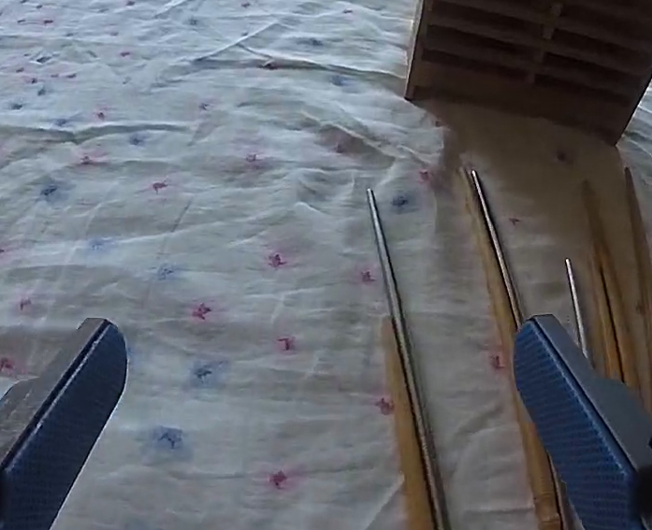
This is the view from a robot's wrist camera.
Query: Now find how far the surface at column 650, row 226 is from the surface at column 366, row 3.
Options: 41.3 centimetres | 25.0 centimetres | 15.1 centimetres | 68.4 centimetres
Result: 25.0 centimetres
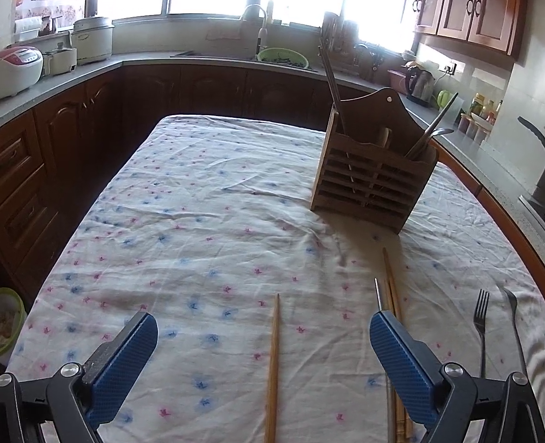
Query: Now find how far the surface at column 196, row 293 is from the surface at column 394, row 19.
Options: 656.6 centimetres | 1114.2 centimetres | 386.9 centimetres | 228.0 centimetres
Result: 228.0 centimetres
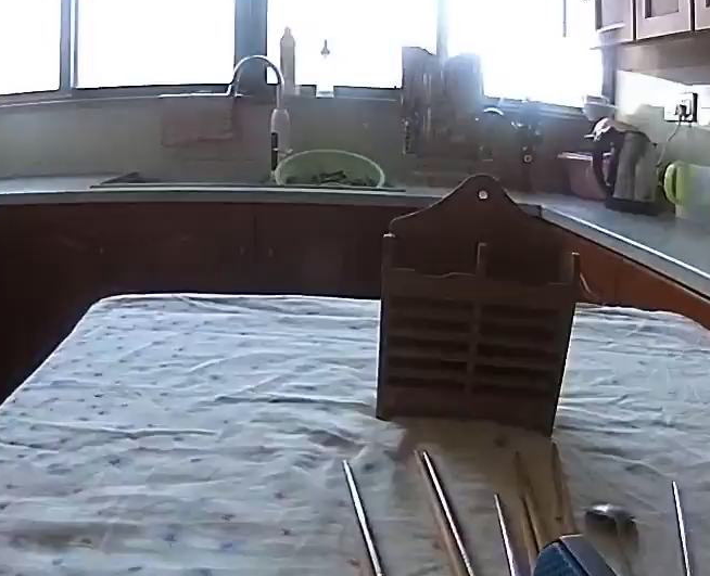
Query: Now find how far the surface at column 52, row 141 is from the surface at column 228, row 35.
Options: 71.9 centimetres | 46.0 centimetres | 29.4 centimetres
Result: 71.9 centimetres
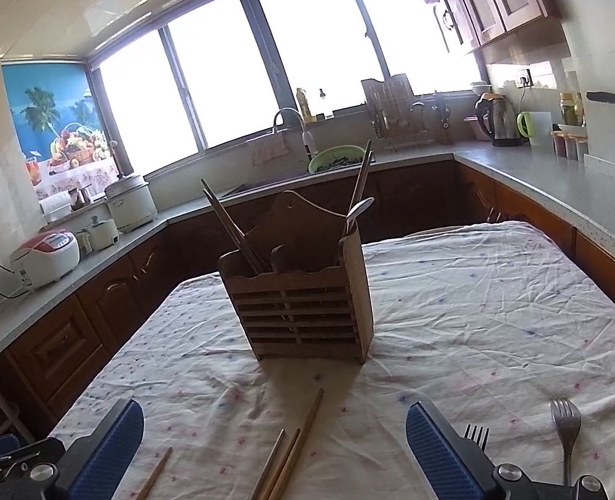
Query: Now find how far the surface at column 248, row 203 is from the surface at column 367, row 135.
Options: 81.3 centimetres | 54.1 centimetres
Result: 81.3 centimetres
